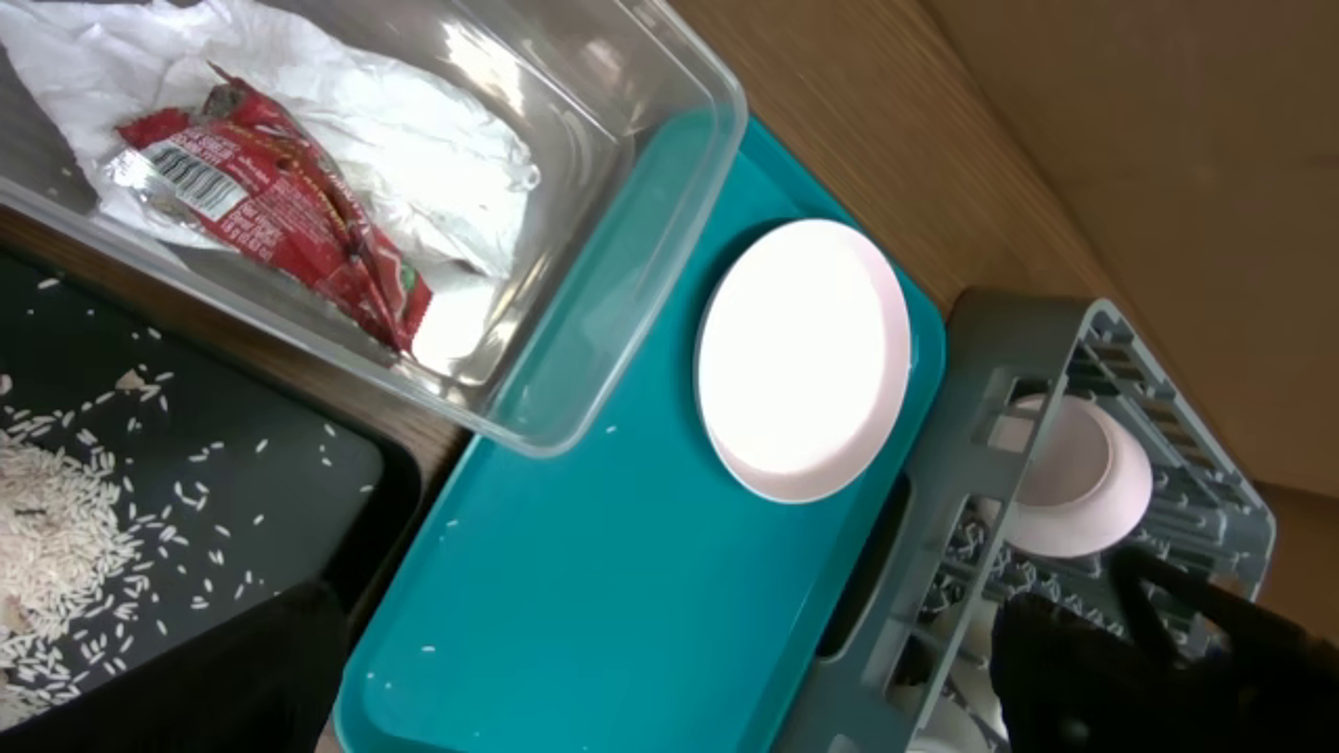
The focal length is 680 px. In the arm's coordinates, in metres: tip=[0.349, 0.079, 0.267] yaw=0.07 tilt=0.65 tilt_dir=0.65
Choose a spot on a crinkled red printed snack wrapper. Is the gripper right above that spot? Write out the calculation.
Crinkled red printed snack wrapper: pixel (224, 164)
Spot straight below the gripper: (365, 387)
Gap right in the picture ~ -0.052 m
Gap up in the picture ~ 0.090 m
Picture right, in the arm's axes = (cos(yaw), sin(yaw)) = (cos(0.07), sin(0.07)) = (0.998, 0.070)
Picture up, in the arm's axes = (-sin(yaw), cos(yaw)) = (-0.070, 0.998)
Move = gap right * picture right + gap up * picture up = -0.052 * (0.998, 0.070) + 0.090 * (-0.070, 0.998) = (-0.058, 0.086) m
Target = tip + move = (0.349, 0.079) + (-0.058, 0.086) = (0.291, 0.165) m
Length of the move = sqrt((-0.058)**2 + 0.086**2) = 0.104 m
Lined up (within 0.02 m)? 0.104 >= 0.02, so no
